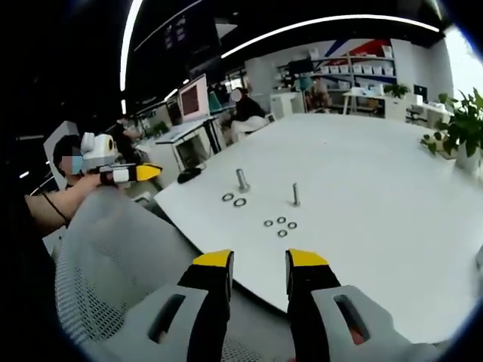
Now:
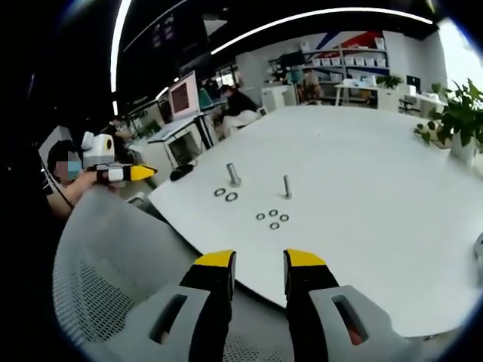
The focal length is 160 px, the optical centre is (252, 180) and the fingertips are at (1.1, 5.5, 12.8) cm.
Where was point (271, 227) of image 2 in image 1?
[279, 234]
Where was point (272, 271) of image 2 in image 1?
[275, 277]
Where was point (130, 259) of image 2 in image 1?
[134, 258]
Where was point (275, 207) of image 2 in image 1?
[283, 214]
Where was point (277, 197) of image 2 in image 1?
[285, 205]
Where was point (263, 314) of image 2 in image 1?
[264, 319]
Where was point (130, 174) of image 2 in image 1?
[136, 174]
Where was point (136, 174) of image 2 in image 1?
[142, 174]
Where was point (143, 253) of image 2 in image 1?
[148, 253]
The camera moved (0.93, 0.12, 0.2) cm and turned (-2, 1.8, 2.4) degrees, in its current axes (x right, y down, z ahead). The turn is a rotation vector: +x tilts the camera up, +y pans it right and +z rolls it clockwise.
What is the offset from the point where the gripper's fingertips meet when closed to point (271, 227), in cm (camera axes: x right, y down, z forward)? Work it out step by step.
Same point in image 1: (279, 234)
Lens distortion: small
With the camera's turn undone = (279, 234) rotated by (2, -1.8, -2.4) degrees = (276, 227)
Parallax in x = 276 − 271 = 5 px, too small to triangulate
Depth ≈ 31.0 cm
Right of the camera ≈ 3.9 cm
Down from the camera ≈ 9.4 cm
From the fingertips = (right, down, depth) − fingertips = (3.9, 9.4, 31.0) − (1.1, 5.5, 12.8) = (2.8, 3.9, 18.2) cm
Between the fingers? no
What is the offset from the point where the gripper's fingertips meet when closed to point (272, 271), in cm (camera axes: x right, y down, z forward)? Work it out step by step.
Same point in image 1: (275, 277)
Lens distortion: too large to triangulate
Depth ≈ 23.1 cm
Right of the camera ≈ 3.4 cm
Down from the camera ≈ 15.1 cm
From the fingertips = (right, down, depth) − fingertips = (3.4, 15.1, 23.1) − (1.1, 5.5, 12.8) = (2.3, 9.6, 10.3) cm
Between the fingers? no
